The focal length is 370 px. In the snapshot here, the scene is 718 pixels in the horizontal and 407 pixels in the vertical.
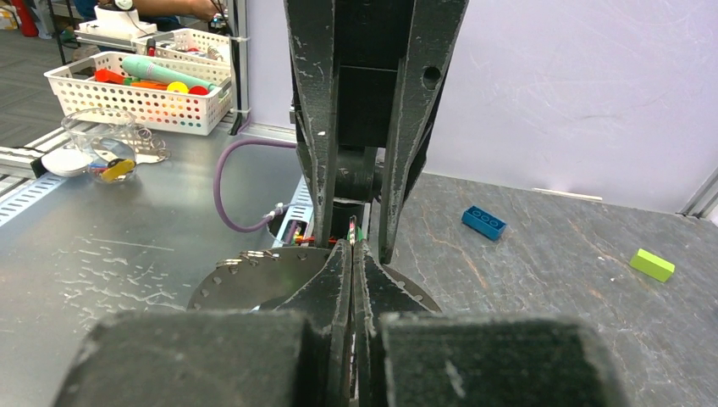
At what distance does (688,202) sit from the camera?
2.655ft

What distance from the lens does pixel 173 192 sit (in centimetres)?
56.4

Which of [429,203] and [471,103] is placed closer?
[429,203]

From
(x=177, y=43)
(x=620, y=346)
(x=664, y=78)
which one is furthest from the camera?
(x=177, y=43)

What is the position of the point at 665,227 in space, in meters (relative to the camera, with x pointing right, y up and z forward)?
(0.596, -0.044, 0.700)

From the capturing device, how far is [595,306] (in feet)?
1.64

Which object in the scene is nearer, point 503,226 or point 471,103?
point 503,226

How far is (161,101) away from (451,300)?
2.003ft

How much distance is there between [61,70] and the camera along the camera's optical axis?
0.69 m

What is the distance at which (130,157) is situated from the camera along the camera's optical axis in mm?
610

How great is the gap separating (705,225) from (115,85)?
3.832 ft

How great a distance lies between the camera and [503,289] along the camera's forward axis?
0.50m

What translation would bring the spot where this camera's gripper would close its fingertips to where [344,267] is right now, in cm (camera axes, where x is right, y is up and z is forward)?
(-0.2, -0.2, -4.0)

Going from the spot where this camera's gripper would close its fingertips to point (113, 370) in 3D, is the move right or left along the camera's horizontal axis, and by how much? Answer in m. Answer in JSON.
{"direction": "left", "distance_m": 0.019}

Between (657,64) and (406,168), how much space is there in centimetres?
76.3

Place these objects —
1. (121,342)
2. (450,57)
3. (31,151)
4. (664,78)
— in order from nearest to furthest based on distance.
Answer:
(121,342) < (450,57) < (31,151) < (664,78)

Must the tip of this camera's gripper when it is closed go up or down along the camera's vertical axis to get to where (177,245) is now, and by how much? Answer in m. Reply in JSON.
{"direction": "down", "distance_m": 0.036}

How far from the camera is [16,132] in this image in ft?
7.01

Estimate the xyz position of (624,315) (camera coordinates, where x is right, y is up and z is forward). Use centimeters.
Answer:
(36.4, -15.1, 49.4)

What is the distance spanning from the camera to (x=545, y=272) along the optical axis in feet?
1.78

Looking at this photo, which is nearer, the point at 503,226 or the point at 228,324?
the point at 228,324

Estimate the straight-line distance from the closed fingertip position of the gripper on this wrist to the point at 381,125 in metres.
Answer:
0.05

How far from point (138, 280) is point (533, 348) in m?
0.48

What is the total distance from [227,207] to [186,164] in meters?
0.14

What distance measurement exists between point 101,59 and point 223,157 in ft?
2.03

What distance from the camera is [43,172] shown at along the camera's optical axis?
21.66 inches

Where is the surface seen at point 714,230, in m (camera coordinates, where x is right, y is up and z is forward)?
(0.706, -0.050, 0.719)
